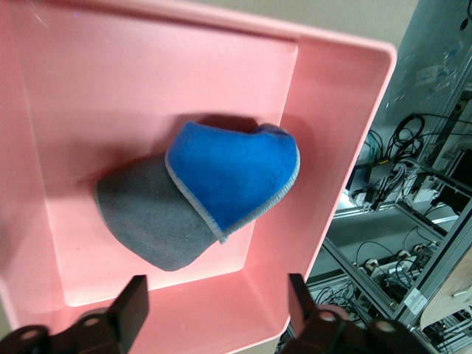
1. How big is the gap between the gripper tips and the cloth at (199, 199) (cm)? Format: JSON
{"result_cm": 7.7}
2. How big is the gap between the gripper tips and the pink bin at (347, 133) (cm)? Format: JSON
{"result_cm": 15.1}
